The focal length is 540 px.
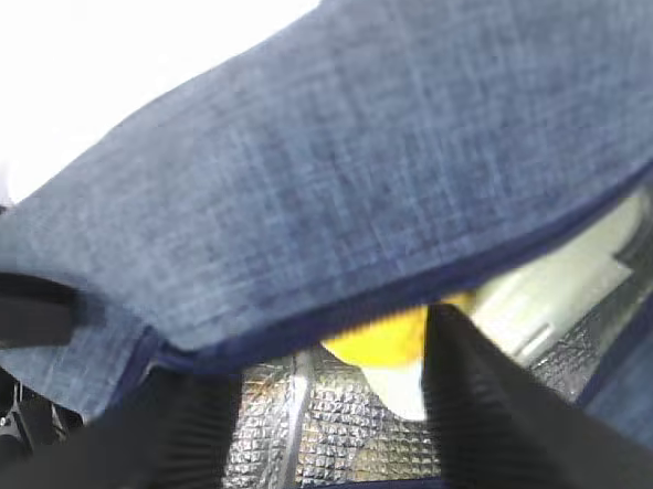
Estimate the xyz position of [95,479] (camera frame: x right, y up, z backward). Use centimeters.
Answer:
(-2.6, -2.6, -6.3)

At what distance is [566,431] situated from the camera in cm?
7.3

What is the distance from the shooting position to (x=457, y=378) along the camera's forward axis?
9.5 centimetres

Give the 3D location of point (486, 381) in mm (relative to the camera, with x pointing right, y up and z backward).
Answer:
(25, -22, -87)

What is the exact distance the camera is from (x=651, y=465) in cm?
6.5

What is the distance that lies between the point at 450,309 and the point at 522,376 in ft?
0.088

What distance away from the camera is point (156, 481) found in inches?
2.62

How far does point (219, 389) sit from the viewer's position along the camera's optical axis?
0.100m

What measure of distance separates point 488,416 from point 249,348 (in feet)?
0.127

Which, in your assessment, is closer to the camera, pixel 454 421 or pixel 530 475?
pixel 530 475

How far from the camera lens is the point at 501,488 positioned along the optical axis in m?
0.075

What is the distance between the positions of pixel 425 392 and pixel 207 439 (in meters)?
0.048

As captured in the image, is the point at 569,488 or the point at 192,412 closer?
the point at 569,488

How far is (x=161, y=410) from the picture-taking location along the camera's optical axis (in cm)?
7.9

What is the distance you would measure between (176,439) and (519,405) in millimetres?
49

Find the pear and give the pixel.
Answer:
(383, 337)

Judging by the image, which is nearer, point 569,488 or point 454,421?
point 569,488

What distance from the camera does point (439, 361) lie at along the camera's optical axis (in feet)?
0.347
